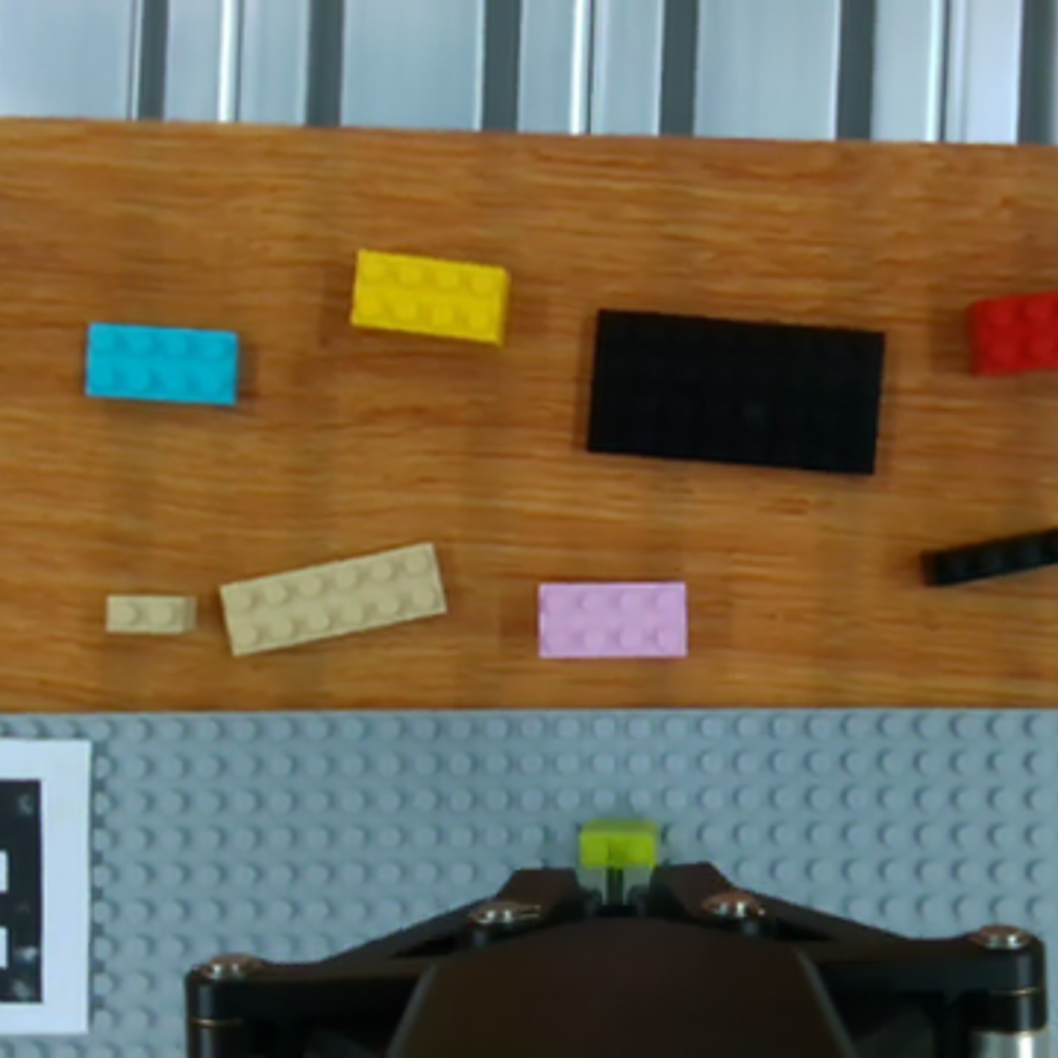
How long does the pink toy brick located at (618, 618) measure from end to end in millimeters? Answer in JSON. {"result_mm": 32}
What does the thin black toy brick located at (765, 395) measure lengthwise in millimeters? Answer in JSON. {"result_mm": 62}
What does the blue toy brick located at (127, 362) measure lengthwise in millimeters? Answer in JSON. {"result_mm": 33}
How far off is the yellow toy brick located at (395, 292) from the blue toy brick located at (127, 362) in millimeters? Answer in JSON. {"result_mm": 63}
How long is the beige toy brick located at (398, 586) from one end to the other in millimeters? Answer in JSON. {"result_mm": 47}
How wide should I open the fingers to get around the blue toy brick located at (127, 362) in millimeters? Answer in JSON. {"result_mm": 16}
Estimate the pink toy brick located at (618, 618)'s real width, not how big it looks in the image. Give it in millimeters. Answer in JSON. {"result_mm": 16}
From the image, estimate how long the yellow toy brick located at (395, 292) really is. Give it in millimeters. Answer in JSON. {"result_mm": 32}
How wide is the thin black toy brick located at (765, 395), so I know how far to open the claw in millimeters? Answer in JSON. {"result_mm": 31}
